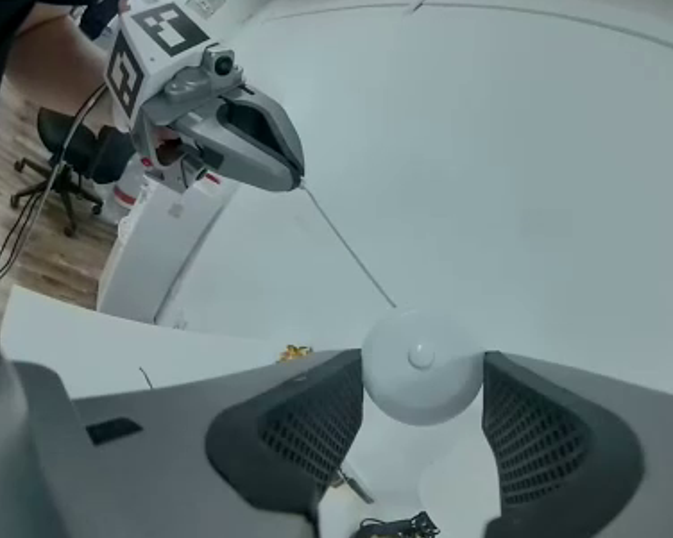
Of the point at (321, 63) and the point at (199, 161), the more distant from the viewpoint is the point at (321, 63).
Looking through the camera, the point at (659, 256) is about 27 cm away.
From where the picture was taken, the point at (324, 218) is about 82 cm away.
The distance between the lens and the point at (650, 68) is 27 cm.
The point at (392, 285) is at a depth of 62 cm.
